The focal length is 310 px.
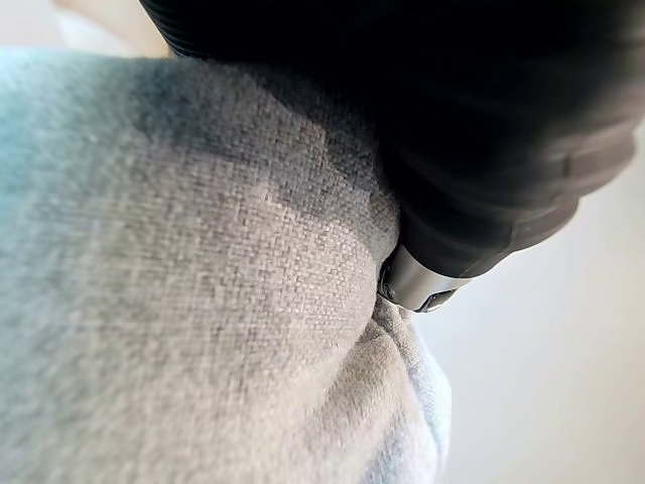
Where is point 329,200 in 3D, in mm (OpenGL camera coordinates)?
(0, 11, -58)

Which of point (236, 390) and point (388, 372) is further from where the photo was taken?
point (388, 372)

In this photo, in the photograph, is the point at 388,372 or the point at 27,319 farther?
the point at 388,372

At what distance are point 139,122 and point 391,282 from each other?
69mm

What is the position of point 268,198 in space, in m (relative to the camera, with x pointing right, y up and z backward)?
(-0.011, 0.011, -0.056)

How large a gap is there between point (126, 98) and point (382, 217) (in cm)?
4.9

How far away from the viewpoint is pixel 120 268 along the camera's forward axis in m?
0.047

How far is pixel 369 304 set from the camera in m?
0.072

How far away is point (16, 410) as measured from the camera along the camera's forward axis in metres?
0.040

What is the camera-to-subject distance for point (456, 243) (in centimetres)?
6.2

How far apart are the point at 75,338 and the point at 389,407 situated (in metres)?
0.067

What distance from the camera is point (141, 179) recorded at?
5.0cm

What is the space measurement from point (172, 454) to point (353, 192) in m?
0.052

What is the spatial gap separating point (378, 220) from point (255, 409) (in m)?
0.042

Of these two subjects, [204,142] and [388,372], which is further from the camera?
[388,372]

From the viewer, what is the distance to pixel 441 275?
0.075m

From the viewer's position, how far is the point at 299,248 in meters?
0.058

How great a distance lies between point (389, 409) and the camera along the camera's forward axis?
0.079 m

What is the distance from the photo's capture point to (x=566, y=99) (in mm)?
41

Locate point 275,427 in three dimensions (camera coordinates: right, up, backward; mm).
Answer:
(-10, -30, -57)

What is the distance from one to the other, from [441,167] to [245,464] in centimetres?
6.1
